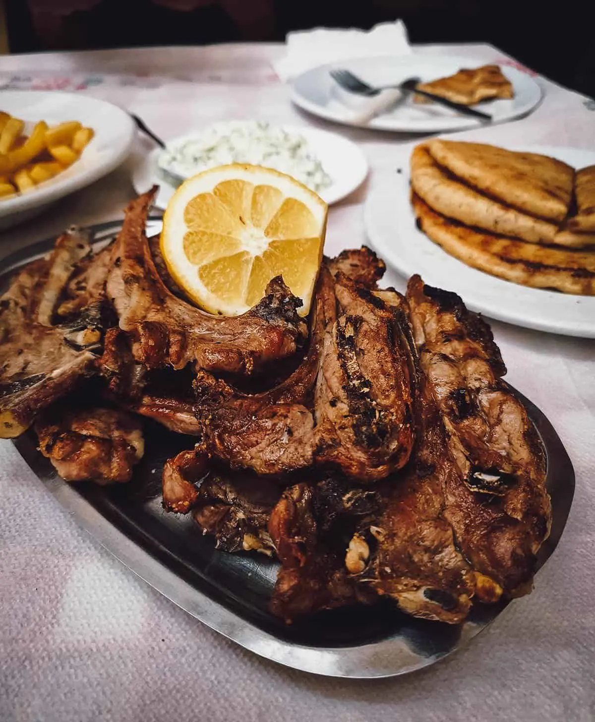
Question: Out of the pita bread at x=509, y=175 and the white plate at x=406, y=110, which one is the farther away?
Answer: white plate

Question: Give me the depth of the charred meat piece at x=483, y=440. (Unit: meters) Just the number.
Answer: 0.282

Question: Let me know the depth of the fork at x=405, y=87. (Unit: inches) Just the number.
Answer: 24.6

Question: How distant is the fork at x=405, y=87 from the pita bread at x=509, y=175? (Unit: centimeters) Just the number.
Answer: 22.2

